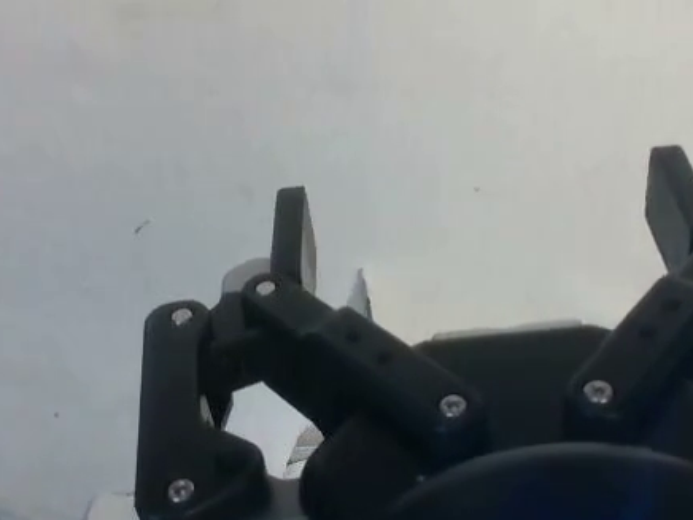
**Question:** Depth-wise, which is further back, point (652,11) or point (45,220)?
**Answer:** point (45,220)

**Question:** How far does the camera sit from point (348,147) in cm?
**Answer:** 61.7

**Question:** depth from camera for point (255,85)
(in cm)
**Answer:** 58.9

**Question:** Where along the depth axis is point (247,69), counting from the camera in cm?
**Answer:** 58.2

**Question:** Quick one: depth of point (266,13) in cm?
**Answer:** 56.0

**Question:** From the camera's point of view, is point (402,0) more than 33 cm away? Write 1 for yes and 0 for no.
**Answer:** 1

